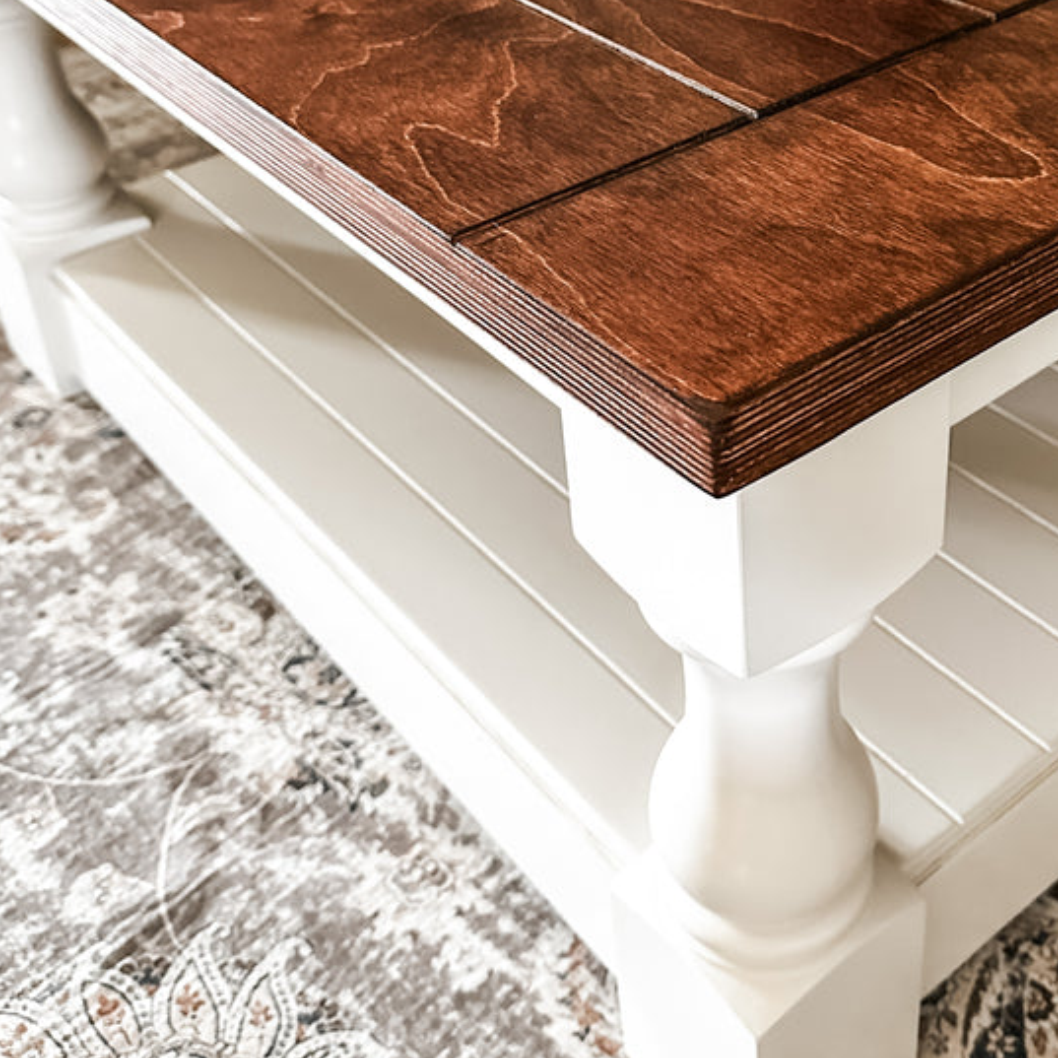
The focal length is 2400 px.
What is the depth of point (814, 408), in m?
0.982
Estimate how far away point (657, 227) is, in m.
1.049
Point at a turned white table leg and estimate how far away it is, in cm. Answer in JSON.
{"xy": [767, 787], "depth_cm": 119.9}
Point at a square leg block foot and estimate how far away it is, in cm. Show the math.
Pixel: (771, 1027)
Edges: (623, 1019), (915, 1037)
Size in the image = sqrt((915 - 623)**2 + (1037 - 1019)**2) = 293 px
Real size ~ 15.5 cm
Depth = focal length * real size / size in the image = 2400 * 15.5 / 293 = 127.0 cm
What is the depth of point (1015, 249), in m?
1.028
